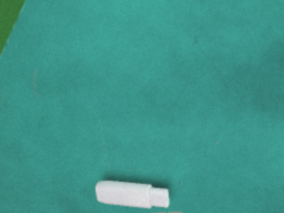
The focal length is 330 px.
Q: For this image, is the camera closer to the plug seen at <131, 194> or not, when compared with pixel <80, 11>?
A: no
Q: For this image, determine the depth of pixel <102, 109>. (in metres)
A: 0.214
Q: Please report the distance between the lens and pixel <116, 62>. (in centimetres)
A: 19.5
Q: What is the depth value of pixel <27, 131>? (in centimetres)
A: 24.4
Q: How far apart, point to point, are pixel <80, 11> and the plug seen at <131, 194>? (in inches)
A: 4.7
